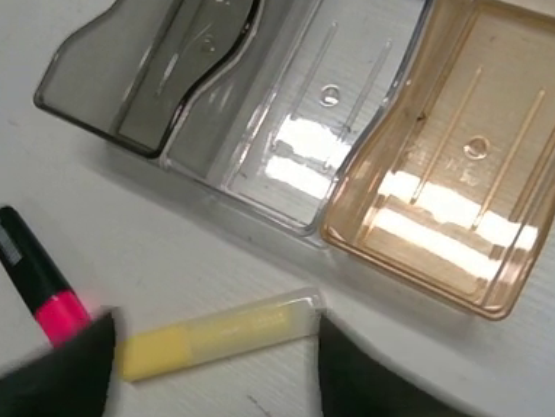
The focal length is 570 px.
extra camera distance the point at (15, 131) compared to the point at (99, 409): 24.0 cm
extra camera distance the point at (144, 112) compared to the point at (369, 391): 25.3 cm
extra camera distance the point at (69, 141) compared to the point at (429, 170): 5.4 cm
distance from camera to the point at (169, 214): 32.6 cm
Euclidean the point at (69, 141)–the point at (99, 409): 26.1 cm
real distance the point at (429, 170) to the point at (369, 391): 22.2 cm
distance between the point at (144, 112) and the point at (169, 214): 6.6 cm
